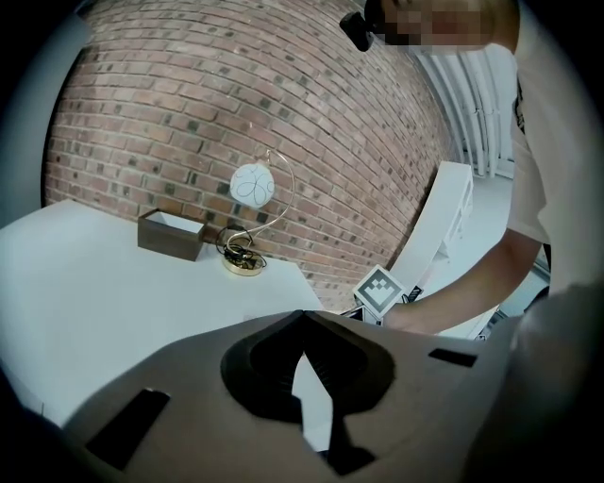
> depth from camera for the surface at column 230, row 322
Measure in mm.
278 mm
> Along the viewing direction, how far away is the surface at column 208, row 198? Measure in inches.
18.0 in
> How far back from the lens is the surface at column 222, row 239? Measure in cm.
53.9 cm
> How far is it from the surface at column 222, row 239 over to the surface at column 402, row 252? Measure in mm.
1252 mm
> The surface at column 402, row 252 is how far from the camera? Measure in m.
1.028 m
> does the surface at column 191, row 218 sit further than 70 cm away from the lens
nope
